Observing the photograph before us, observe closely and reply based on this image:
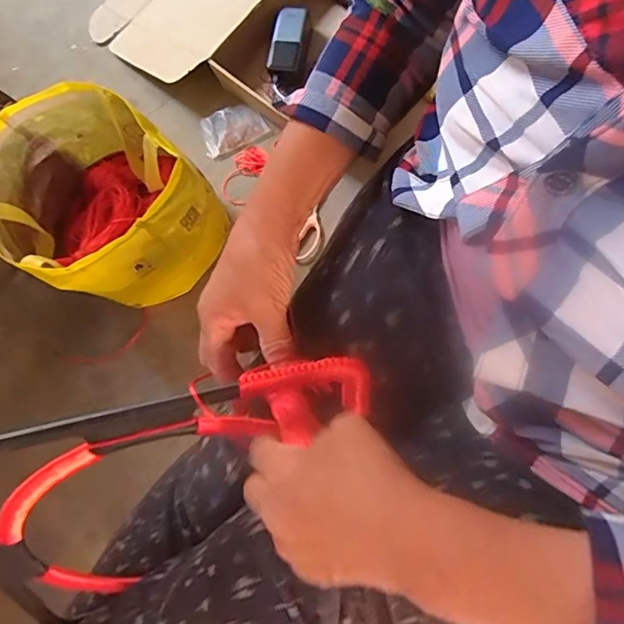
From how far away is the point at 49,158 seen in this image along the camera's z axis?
724mm

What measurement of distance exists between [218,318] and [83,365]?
0.50 metres

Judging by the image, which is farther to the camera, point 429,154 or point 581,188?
point 429,154

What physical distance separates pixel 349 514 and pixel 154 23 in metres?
0.93

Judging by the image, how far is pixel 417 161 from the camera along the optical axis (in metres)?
0.37

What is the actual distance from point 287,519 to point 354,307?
0.15 metres

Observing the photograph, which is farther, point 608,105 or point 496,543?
point 496,543

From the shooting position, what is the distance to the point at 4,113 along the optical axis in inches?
24.25

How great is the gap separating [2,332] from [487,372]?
0.76 meters

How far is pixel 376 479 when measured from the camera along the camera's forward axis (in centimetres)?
31.6

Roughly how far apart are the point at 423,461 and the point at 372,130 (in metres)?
0.26

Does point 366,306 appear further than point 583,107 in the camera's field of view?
Yes

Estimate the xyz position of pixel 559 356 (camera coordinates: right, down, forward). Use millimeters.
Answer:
(146, 24, 300)

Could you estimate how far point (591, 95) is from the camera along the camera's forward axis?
0.676ft

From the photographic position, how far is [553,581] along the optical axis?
26.8cm

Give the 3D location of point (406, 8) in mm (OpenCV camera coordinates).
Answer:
(71, -227, 345)

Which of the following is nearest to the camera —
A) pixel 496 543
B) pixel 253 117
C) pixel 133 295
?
pixel 496 543

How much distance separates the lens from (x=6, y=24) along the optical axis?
0.95 meters

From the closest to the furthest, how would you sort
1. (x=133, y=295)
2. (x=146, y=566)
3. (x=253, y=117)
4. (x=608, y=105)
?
1. (x=608, y=105)
2. (x=146, y=566)
3. (x=133, y=295)
4. (x=253, y=117)

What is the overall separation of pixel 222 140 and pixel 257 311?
55.6 cm

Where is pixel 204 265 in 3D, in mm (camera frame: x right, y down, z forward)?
(-161, -76, 787)

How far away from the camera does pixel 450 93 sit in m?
0.29

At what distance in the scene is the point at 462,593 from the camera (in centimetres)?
28.2
